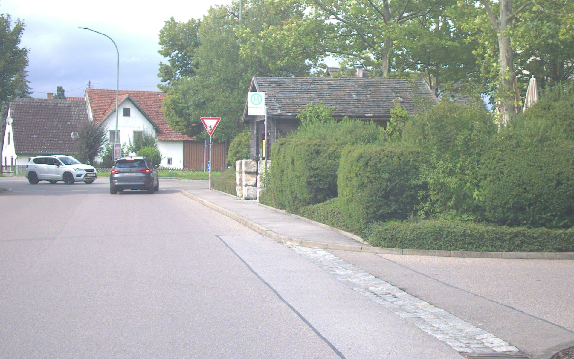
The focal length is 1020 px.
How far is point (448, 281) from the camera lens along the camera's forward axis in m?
12.4

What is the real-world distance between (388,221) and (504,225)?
1.95m

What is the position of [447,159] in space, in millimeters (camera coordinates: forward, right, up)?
(15871, 2522, 255)

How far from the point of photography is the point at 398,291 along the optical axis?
1189cm

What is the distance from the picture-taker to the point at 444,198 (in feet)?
52.3

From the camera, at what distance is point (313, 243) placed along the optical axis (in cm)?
1746

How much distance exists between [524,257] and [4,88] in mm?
33031

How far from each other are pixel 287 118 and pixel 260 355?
21.9 m

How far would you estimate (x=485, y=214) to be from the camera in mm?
15839

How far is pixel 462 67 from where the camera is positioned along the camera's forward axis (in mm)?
38627

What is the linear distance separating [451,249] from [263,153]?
18816 millimetres

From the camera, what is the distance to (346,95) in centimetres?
3084

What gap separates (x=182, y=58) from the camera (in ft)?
198

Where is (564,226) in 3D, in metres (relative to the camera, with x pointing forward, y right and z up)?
(15.19, 4.14, -0.75)

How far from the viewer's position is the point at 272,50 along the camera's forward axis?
38395 mm

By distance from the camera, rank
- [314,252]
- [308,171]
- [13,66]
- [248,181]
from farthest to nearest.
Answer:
[13,66], [248,181], [308,171], [314,252]

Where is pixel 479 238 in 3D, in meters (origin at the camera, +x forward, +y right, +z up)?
(15.35, 2.92, -0.93)

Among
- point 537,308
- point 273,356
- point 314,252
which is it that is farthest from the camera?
point 314,252

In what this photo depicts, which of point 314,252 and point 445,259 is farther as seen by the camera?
point 314,252

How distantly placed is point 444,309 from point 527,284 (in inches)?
83.6

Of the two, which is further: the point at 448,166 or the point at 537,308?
the point at 448,166

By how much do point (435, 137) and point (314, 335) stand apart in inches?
357

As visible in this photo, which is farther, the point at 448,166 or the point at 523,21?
the point at 523,21
